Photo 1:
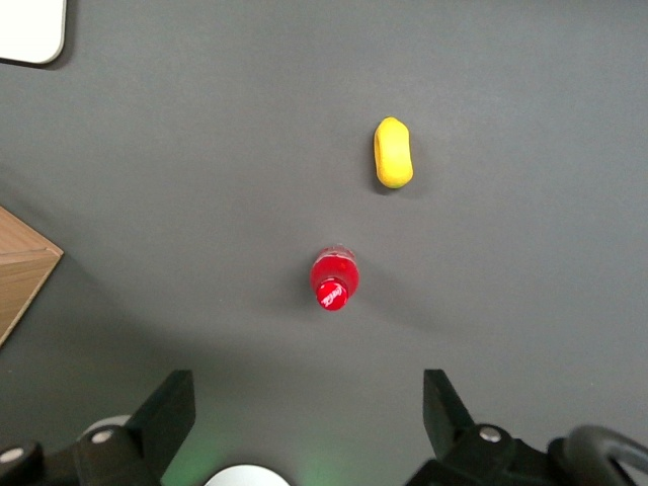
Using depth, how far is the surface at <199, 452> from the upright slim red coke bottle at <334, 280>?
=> 39.3 cm
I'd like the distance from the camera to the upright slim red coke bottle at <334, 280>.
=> 34.7 cm
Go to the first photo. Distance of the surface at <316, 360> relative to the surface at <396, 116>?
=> 34.7 cm
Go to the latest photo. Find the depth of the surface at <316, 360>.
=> 54.3 cm
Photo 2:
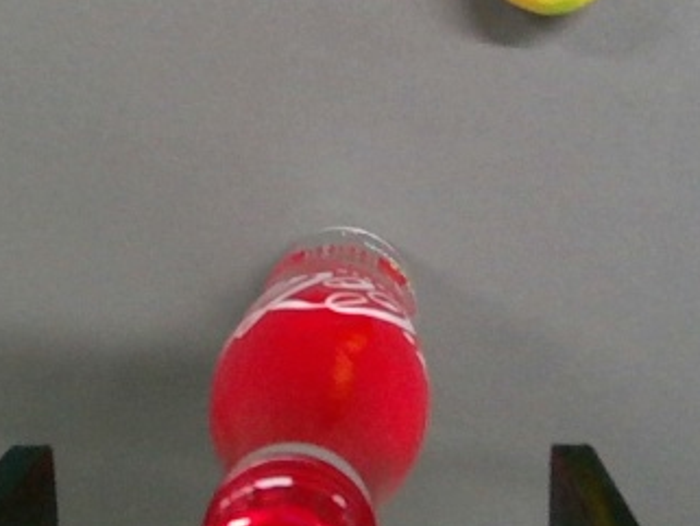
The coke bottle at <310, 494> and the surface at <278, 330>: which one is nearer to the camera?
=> the coke bottle at <310, 494>
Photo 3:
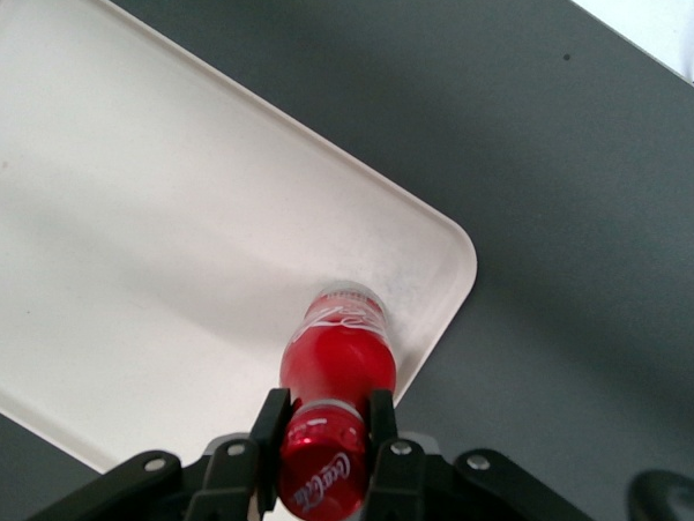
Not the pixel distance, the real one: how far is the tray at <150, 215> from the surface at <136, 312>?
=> 6.7 cm
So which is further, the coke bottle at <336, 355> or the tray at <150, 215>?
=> the tray
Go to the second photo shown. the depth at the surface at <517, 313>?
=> 31.4 cm
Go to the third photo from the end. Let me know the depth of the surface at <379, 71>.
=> 50.1 cm
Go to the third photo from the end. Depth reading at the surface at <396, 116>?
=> 50.7 cm
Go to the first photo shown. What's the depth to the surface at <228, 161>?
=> 51.5 cm
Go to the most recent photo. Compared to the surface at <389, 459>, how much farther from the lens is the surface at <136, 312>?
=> 20.1 cm
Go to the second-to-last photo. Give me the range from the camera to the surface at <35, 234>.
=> 30.9 cm
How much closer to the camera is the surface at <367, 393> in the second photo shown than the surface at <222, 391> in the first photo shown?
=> 37.6 cm
